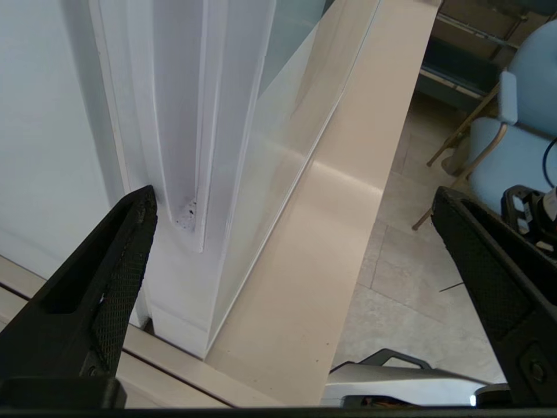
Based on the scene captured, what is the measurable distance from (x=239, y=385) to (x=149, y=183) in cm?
19.9

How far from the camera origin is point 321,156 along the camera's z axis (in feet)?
1.486

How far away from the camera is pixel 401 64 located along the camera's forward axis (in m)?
0.624

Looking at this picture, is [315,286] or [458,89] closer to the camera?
[315,286]

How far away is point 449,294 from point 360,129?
1.137 metres

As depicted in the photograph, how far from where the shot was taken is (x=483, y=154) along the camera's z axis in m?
1.253

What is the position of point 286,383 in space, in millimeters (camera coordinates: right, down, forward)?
(6, 135, 291)

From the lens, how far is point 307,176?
1.398 feet

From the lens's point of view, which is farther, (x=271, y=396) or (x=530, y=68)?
(x=530, y=68)

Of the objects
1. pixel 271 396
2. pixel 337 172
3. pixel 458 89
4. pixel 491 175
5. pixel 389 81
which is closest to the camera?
pixel 271 396

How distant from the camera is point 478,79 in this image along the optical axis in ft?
5.889

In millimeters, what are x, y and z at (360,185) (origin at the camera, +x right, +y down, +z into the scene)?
(94, -28, 441)

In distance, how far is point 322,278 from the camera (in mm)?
355

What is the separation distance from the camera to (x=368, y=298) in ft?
4.327

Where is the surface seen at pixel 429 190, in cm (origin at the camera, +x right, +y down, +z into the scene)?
(67.2, -8.6, 170.6)

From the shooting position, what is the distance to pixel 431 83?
183.5cm

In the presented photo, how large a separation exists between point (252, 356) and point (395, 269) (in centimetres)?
121.6

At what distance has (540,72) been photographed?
1.261 m

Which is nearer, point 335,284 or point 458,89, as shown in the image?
point 335,284

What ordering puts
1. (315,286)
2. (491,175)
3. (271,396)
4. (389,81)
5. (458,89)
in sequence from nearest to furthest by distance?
1. (271,396)
2. (315,286)
3. (389,81)
4. (491,175)
5. (458,89)

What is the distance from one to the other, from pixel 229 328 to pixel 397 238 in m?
1.303

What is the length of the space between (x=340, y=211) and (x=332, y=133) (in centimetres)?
12.2

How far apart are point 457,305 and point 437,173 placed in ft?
2.138
